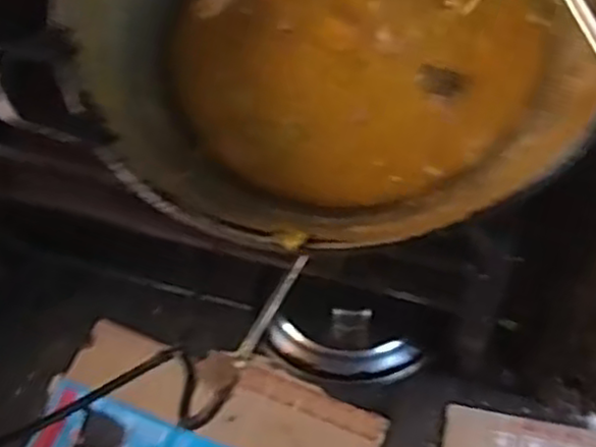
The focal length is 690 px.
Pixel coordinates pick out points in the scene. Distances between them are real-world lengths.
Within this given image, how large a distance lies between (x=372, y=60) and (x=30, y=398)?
1195 millimetres

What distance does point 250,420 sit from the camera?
1.473 metres

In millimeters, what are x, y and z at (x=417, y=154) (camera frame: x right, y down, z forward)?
(116, -67, 655)

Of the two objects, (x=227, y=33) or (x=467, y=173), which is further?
(x=227, y=33)

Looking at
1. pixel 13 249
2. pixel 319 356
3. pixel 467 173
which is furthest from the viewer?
pixel 13 249

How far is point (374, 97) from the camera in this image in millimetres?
691

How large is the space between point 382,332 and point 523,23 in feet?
2.361

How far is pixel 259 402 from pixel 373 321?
353 millimetres

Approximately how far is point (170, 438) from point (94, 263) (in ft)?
1.309

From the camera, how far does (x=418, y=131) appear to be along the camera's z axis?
665mm

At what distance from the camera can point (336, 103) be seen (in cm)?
69.5

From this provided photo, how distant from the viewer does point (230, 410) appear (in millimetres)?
1486

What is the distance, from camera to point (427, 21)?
0.706m

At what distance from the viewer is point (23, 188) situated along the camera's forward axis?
99.1 centimetres

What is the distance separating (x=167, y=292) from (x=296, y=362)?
0.429 meters

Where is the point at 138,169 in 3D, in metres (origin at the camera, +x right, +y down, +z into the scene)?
(-0.137, -0.050, 0.646)

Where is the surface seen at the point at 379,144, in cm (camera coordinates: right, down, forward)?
(8.1, -7.8, 66.6)

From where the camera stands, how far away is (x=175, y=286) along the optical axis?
62.60 inches

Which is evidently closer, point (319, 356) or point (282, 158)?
point (282, 158)

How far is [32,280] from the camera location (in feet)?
5.131

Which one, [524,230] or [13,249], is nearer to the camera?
[524,230]

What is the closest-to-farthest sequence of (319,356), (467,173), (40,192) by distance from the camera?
1. (467,173)
2. (40,192)
3. (319,356)

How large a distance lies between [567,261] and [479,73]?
0.815 metres
